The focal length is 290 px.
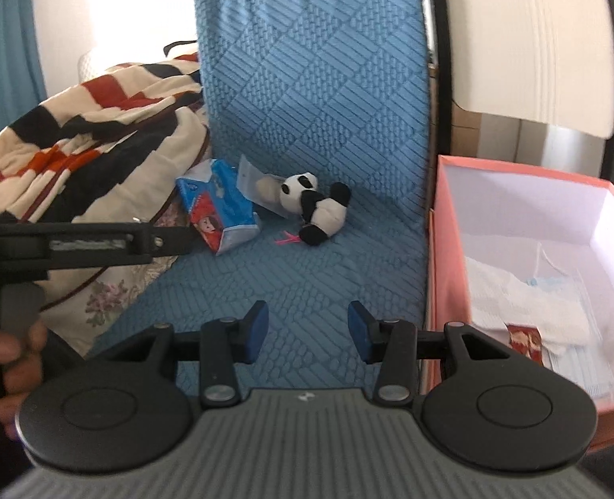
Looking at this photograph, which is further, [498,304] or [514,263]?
[514,263]

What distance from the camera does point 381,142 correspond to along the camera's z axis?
0.38 m

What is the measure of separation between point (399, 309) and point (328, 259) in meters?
0.12

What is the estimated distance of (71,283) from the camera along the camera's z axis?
0.26 m

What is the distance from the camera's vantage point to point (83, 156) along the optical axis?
1.148ft

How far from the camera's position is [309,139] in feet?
1.39

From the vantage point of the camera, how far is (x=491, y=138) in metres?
1.05

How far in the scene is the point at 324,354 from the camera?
0.27 m

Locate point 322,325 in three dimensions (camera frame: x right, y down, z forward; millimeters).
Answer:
(16, 80, 305)

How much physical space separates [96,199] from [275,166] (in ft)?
0.94

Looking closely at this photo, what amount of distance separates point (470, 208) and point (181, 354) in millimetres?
399

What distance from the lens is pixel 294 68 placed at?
0.36m

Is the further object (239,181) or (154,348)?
(239,181)

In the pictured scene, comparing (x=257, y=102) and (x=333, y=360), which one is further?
(x=257, y=102)

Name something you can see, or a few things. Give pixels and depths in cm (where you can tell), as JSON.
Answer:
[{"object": "pink tag", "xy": [287, 239], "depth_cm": 43.7}, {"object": "blue tissue pack", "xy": [219, 207], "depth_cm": 44.0}, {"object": "pink box", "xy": [447, 245]}, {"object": "clear packet", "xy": [259, 187]}]

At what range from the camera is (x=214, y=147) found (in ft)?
1.53

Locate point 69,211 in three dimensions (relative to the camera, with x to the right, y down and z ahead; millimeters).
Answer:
(-296, -43, 277)

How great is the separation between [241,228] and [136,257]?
28.8cm
